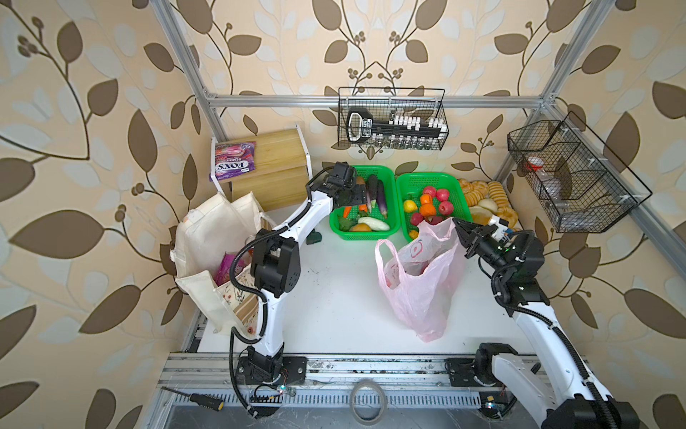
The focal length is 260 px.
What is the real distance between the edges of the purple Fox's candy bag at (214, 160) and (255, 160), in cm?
12.1
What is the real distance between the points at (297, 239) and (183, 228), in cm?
42.9
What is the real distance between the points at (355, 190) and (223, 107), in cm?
59.1
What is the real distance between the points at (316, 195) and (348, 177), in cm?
13.8
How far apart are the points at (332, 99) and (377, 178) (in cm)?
39.9
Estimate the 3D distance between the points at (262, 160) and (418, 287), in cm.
60.7
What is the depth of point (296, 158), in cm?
84.5
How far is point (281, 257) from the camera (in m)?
0.536
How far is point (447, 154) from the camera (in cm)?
112.2
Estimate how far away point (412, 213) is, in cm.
106.9
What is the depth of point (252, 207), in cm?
79.6
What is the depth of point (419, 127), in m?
0.827
